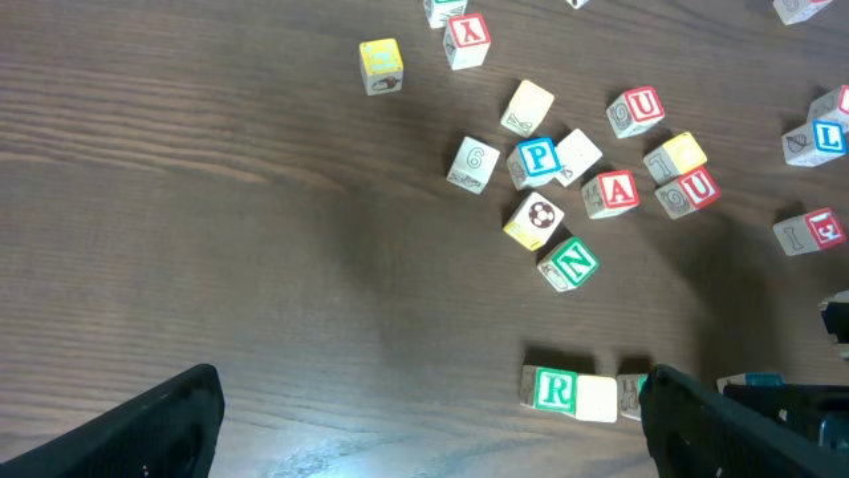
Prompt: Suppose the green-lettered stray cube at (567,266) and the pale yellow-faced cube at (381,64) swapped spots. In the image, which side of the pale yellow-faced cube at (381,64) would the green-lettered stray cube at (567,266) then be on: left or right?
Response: Left.

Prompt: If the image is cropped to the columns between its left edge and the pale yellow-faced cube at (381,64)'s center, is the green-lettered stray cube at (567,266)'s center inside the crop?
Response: No.

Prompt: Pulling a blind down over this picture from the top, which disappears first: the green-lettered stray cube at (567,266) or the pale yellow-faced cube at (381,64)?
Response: The pale yellow-faced cube.

